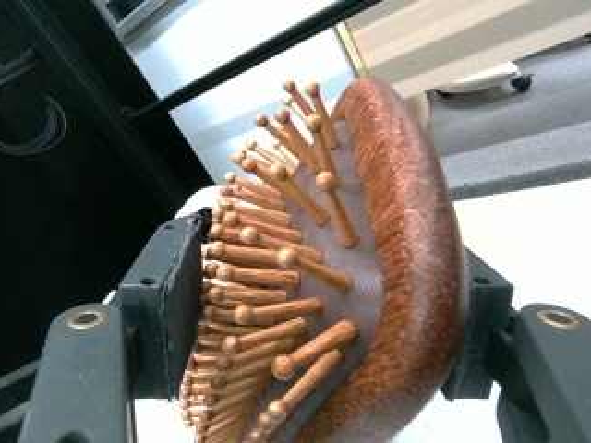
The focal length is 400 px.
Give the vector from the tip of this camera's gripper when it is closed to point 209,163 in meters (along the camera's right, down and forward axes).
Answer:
(-0.366, -0.253, 1.566)

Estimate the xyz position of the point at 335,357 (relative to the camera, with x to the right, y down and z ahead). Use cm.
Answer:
(0.8, 2.7, 8.0)

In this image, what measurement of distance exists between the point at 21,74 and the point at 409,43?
116.8 centimetres

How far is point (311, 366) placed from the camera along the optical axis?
0.082 m

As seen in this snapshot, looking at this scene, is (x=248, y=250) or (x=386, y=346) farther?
(x=248, y=250)

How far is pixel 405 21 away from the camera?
1.149 m

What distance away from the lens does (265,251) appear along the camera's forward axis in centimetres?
9.4

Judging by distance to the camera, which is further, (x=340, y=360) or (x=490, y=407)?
(x=490, y=407)

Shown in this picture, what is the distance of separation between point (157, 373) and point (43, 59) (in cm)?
146.8

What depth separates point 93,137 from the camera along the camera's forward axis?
1.348m

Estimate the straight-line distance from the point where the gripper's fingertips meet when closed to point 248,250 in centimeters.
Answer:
2.1

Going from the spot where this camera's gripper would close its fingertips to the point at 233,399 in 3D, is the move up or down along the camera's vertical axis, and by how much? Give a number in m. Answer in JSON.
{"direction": "down", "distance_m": 0.034}

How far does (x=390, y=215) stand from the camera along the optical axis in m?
0.074

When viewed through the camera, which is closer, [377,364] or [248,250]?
[377,364]

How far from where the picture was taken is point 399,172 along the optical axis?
75 millimetres

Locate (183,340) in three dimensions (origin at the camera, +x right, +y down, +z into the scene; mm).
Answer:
(-24, 25, 83)

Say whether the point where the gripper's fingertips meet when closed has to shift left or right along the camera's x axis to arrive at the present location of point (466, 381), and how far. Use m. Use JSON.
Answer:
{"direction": "right", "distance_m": 0.035}

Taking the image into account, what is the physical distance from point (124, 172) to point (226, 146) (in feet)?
1.330

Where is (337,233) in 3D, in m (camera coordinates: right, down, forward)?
(0.009, 0.003, 0.091)

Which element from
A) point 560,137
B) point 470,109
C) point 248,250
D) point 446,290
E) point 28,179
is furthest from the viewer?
point 470,109

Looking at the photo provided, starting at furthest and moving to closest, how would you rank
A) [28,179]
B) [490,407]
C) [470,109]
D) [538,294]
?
[470,109] > [28,179] > [538,294] > [490,407]

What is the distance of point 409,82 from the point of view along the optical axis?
1269mm

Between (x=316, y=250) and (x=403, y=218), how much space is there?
0.028 m

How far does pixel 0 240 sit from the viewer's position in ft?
3.703

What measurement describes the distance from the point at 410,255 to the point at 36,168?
4.722 feet

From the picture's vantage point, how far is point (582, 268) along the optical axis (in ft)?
0.780

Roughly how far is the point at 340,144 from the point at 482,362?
0.057m
